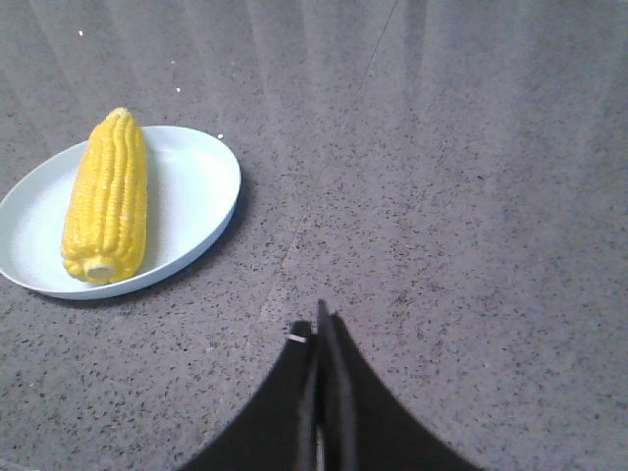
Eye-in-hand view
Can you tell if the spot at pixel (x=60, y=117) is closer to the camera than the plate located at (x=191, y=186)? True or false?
false
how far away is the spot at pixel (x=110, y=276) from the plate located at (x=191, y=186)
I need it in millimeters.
Best guess: 113 millimeters.
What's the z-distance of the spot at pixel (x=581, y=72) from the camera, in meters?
Close to 0.478 meters.
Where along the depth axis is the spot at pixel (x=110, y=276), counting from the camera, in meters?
About 0.308 meters.
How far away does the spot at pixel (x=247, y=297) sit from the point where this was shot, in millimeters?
About 311 millimeters.
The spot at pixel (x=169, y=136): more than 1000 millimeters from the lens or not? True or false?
false
